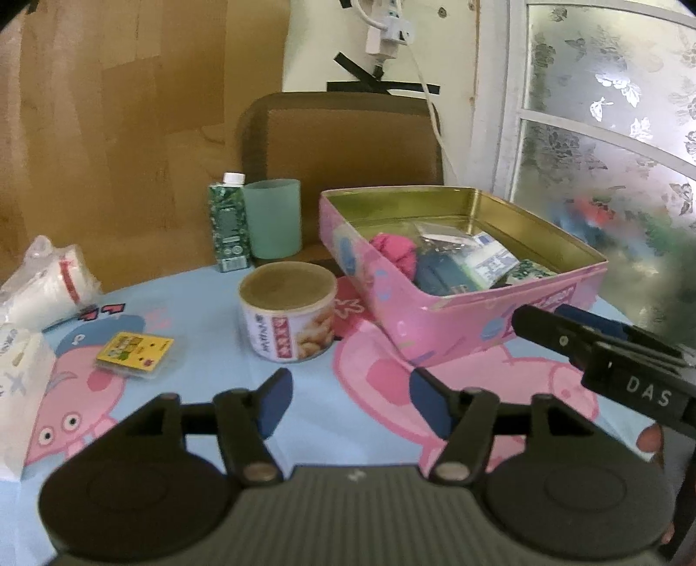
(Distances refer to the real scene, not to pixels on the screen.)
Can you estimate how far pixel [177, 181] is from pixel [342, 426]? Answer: 39.2 centimetres
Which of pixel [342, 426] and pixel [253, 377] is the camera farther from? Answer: Pixel [253, 377]
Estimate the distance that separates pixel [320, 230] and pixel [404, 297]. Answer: 24.3 centimetres
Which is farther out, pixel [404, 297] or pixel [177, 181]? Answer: Pixel [177, 181]
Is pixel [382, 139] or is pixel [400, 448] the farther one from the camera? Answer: Pixel [382, 139]
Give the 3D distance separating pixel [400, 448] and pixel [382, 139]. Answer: 45.2 centimetres
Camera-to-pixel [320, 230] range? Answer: 45.3 centimetres
